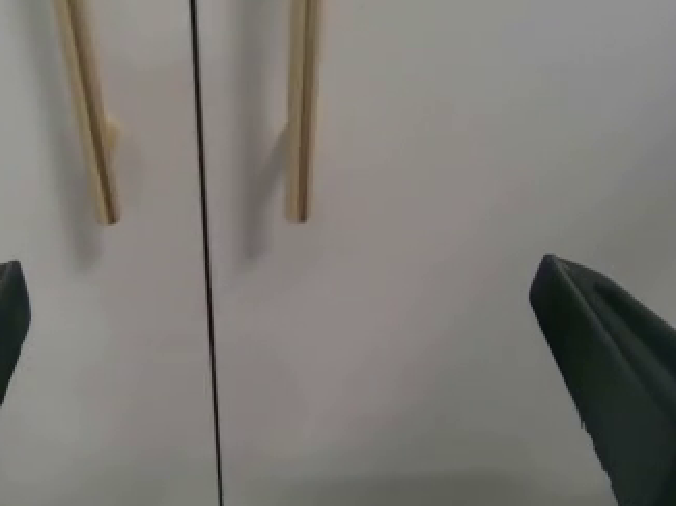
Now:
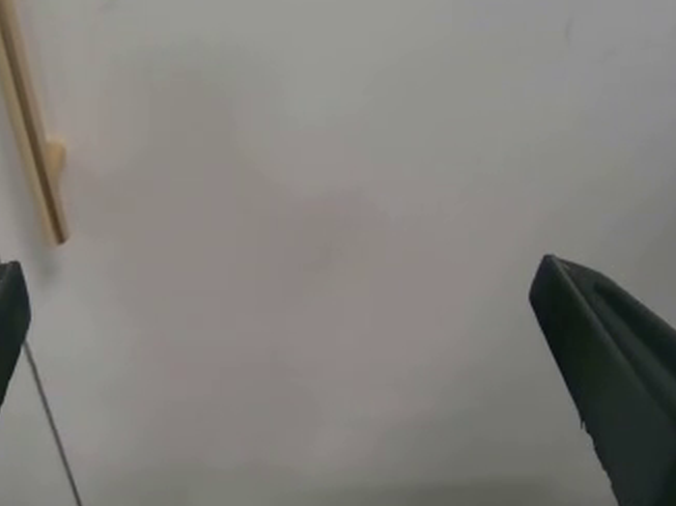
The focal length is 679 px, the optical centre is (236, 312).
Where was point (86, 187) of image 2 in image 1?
[340, 165]
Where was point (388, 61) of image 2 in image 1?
[667, 40]
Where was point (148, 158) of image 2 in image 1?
[409, 136]
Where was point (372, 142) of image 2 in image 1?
[627, 120]
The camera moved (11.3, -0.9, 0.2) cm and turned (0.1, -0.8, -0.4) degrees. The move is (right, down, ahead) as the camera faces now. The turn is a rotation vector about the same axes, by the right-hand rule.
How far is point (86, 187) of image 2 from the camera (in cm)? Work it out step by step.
In image 1: (340, 165)
Lens distortion: small
With the camera's turn undone = (340, 165) rotated by (-0.1, 0.8, 0.4) degrees = (351, 167)
Disparity in x = 351 − 86 = 265 px
Pixels from centre = 351 − 236 = 115 px
Depth = (focal length × move right − pixels from centre × move ahead) / disparity = (679 × 11.3 − 115 × 0.2) / 265 = (7672.7 − 23) / 265 = 7649.7 / 265 = 28.9 cm
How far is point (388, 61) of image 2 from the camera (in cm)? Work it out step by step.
In image 1: (667, 40)
Lens distortion: too large to triangulate
Depth ≈ 25.3 cm
